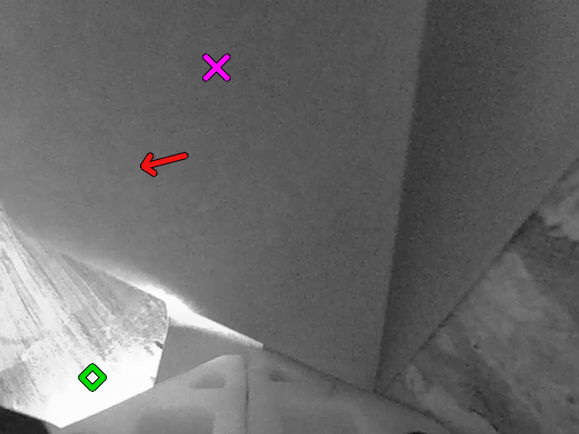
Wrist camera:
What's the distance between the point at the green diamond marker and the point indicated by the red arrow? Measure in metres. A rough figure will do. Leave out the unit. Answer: 0.11
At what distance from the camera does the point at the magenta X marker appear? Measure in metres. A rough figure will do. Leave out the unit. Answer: 0.07
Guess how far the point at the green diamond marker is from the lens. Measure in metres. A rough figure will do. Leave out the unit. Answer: 0.17
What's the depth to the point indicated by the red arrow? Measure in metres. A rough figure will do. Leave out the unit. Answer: 0.10
